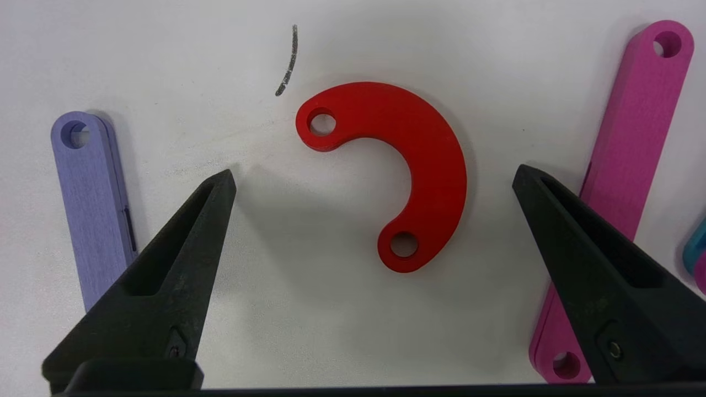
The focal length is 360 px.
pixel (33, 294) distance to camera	13.1 centimeters
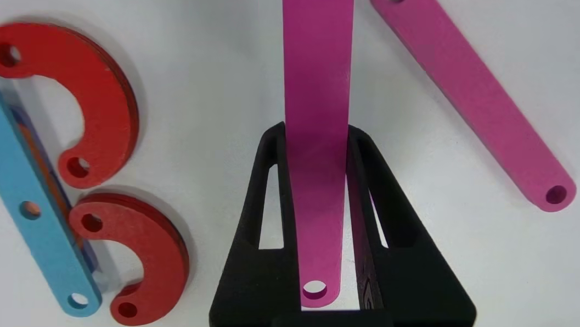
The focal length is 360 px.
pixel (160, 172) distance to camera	16.2 centimeters
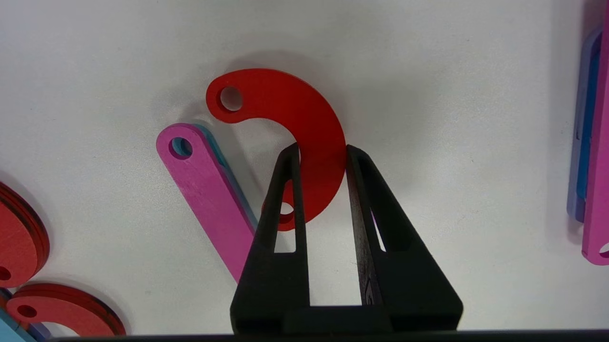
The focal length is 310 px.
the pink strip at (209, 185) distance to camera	12.7 centimeters
